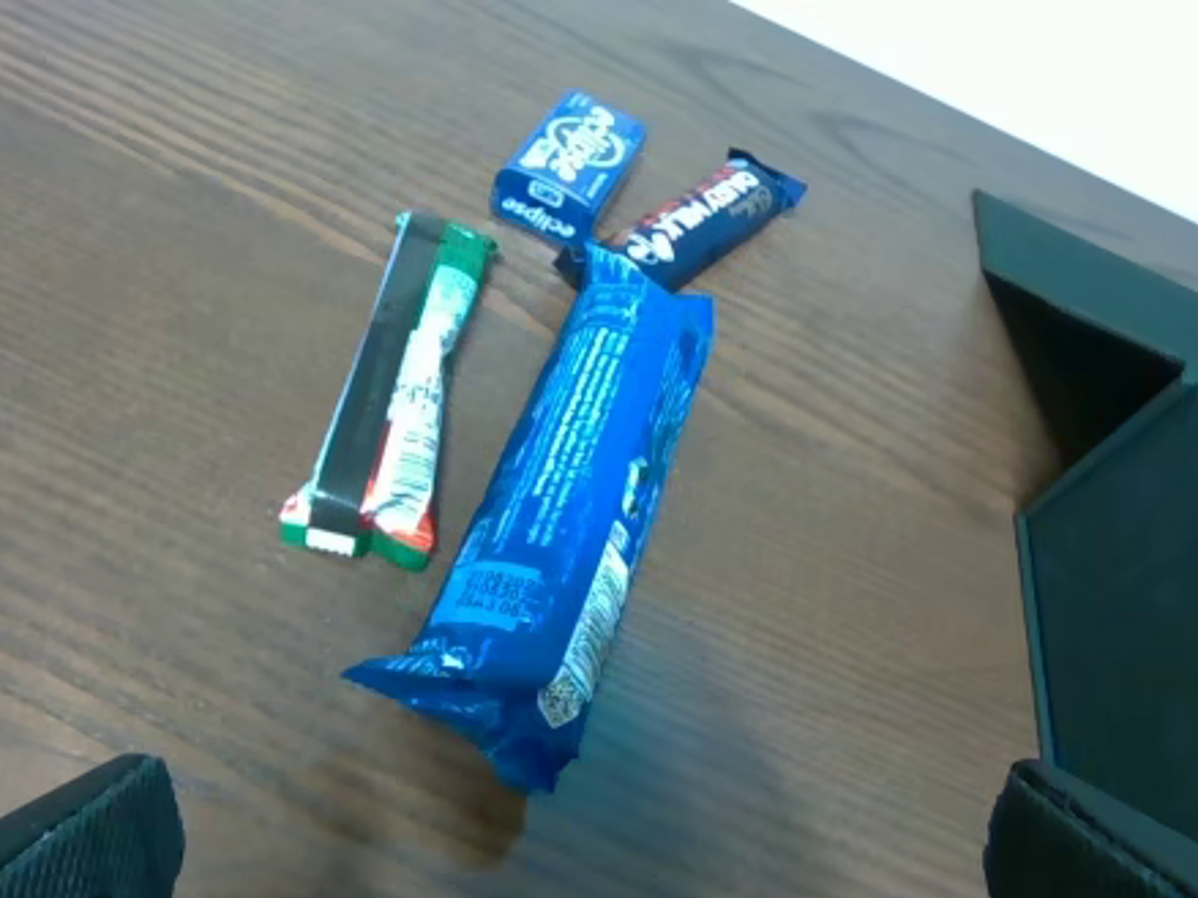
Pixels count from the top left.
**Question:** In top-left-origin pixel coordinates, is the y of the small blue packet near 555,186 minus the y of the long blue packet near 495,672 negative or positive?
**Answer:** Negative.

**Question:** If two balls were rolled at equal speed straight from the camera, one to the long blue packet near 495,672 and one to the small blue packet near 555,186, which object would be hit first, the long blue packet near 495,672 or the small blue packet near 555,186?
**Answer:** The long blue packet.

**Question:** If this photo were converted to a disparity image with closer points shown lighter, which would be darker, the small blue packet near 555,186 or the long blue packet near 495,672?
**Answer:** The small blue packet.

